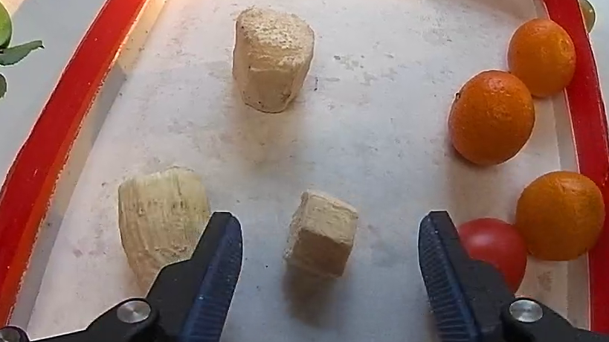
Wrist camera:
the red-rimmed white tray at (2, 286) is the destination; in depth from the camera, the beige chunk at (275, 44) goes closer
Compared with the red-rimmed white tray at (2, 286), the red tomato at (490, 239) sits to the right in the photo.
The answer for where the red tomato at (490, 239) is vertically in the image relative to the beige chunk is down.
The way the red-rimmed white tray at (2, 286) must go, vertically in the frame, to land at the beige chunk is up.
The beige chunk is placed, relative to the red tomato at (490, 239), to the left in this shot.
